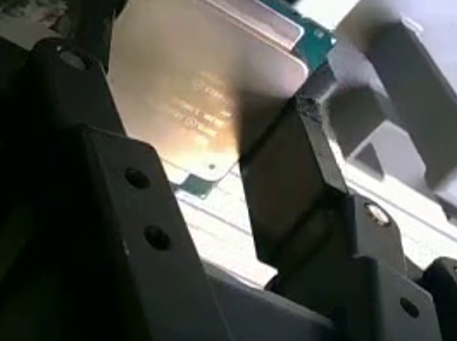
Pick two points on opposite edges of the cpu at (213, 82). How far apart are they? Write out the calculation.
Actual span ~ 4.1 cm
Opposite edges: (115, 19), (270, 120)
Span in the image = sqrt((270 - 115)**2 + (120 - 19)**2) = 185 px
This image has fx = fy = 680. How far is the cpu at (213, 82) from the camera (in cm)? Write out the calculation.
Depth = focal length * actual span / span in the image = 680 * 4.1 / 185 = 15.1 cm
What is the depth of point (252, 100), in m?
0.147
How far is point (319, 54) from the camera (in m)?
0.144
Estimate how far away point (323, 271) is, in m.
0.109
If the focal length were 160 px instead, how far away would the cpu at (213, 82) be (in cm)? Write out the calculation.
Depth = focal length * actual span / span in the image = 160 * 4.1 / 185 = 3.5 cm
